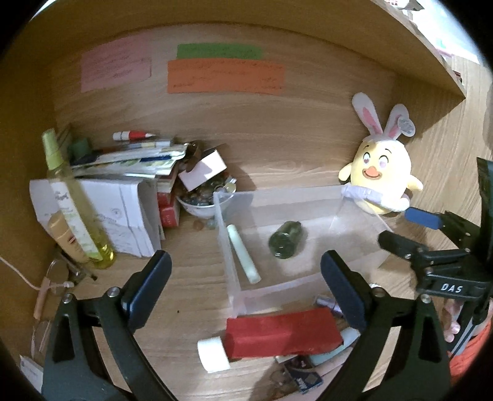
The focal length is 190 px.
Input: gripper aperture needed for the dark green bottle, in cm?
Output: approx. 4.0 cm
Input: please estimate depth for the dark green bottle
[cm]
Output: approx. 25.9 cm
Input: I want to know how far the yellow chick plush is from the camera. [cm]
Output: approx. 32.2 cm
